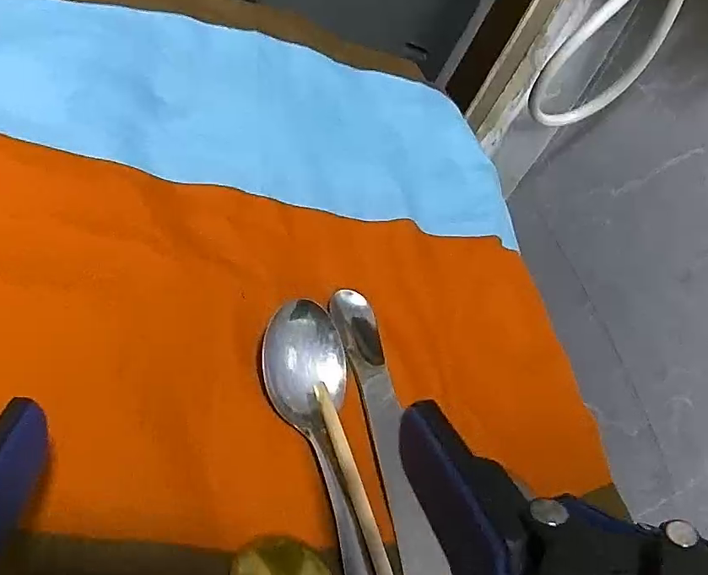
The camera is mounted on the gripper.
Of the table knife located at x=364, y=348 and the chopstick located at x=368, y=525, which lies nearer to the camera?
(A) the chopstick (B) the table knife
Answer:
(A) the chopstick
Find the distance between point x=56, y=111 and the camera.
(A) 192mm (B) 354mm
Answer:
(A) 192mm
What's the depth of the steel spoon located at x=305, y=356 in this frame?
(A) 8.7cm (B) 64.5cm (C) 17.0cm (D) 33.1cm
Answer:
(C) 17.0cm
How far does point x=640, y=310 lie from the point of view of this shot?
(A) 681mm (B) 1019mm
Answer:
(A) 681mm
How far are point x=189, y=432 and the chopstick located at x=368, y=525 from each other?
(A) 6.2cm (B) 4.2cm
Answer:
(A) 6.2cm
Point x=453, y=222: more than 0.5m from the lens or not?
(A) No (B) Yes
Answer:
(A) No
